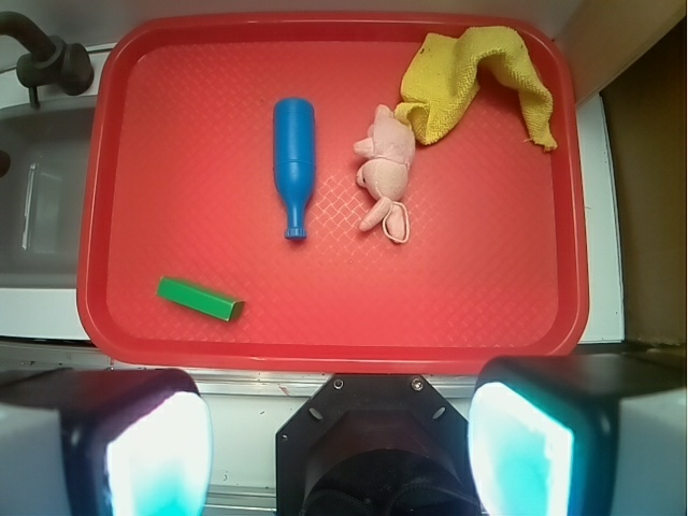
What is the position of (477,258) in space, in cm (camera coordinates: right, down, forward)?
(12.8, -0.4, 29.7)

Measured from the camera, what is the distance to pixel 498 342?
0.948 ft

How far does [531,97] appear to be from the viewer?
291 millimetres

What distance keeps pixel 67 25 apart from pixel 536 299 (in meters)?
0.494

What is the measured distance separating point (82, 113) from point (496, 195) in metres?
0.393

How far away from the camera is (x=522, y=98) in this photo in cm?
29.6

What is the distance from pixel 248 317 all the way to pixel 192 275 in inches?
2.36

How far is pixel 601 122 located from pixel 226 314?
1.254 feet

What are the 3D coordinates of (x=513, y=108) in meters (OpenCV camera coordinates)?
(0.168, -0.140, 0.309)

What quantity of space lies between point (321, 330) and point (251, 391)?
7.9 cm

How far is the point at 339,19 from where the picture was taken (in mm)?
301

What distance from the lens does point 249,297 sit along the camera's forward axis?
0.971 ft

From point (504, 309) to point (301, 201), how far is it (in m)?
0.191

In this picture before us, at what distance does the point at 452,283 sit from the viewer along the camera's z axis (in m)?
0.295

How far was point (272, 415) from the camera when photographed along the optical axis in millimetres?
293

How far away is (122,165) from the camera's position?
310mm

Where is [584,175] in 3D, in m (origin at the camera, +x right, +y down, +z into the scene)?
(0.235, -0.080, 0.308)

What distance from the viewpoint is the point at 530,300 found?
11.56 inches
